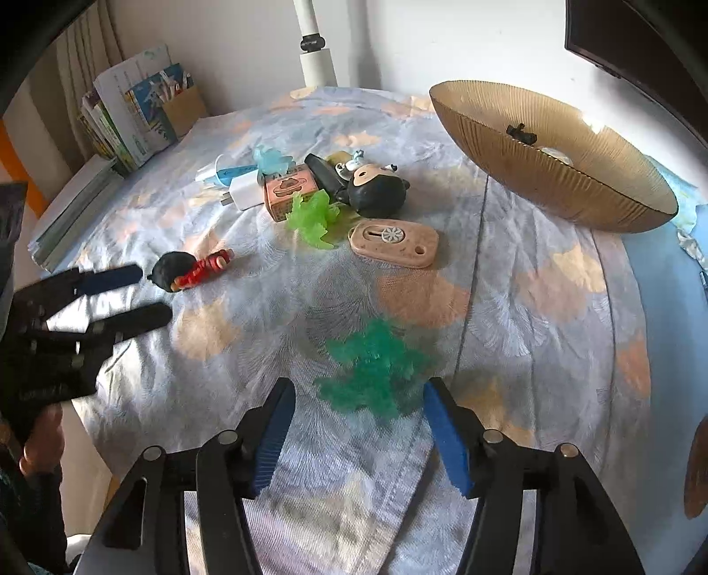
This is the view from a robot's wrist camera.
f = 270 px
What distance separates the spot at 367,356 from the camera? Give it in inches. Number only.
4.9
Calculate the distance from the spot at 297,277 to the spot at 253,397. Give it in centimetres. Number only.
7.8
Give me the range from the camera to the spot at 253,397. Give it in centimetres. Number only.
12.9
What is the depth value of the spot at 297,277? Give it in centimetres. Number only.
16.8
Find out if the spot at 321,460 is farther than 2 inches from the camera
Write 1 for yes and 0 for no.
1
